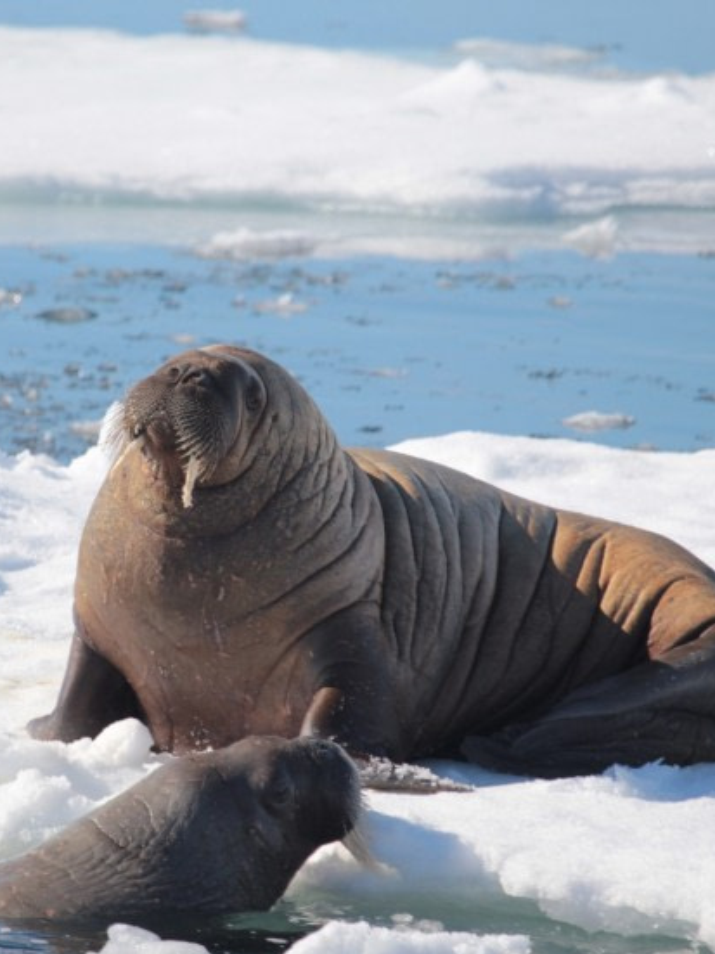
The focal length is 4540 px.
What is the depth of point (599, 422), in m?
22.828
